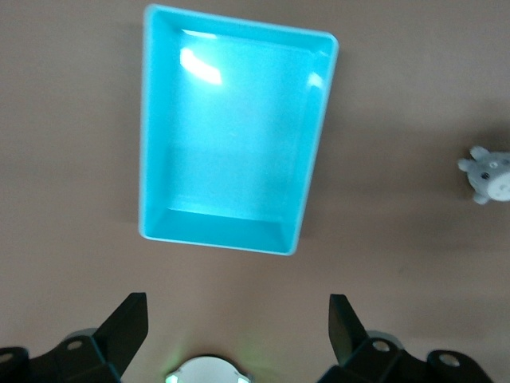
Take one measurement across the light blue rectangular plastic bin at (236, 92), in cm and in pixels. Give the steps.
Actual span ≈ 24.5 cm
Edges: (142, 120), (316, 148)
Span in the image = √((316 - 142)² + (148 - 120)²) = 176 px
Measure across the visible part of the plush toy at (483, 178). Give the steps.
Actual span ≈ 10.2 cm
Edges: (483, 148), (483, 203)
Span in the image = 203 - 148 = 55 px
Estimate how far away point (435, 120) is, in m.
0.53
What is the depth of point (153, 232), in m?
0.49
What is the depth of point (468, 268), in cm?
63.6
